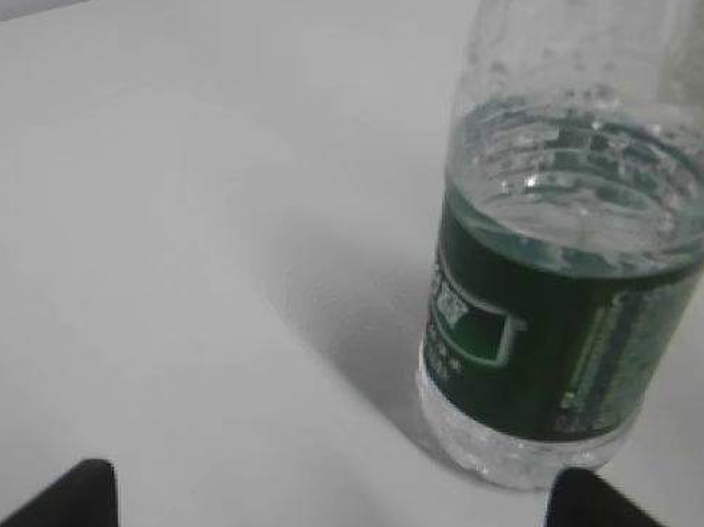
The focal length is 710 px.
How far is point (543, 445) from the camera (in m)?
0.17
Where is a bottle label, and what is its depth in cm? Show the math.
Pixel: (547, 354)
Opposite edges: (429, 308), (660, 357)
Span in the image = √((660 − 429)² + (357 − 308)²) = 236 px
Real span ≈ 5.0 cm
Distance = focal length × real span / span in the image = 710 × 5.0 / 236 = 15.0 cm
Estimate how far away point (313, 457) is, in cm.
19.2
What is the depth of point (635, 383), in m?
0.16
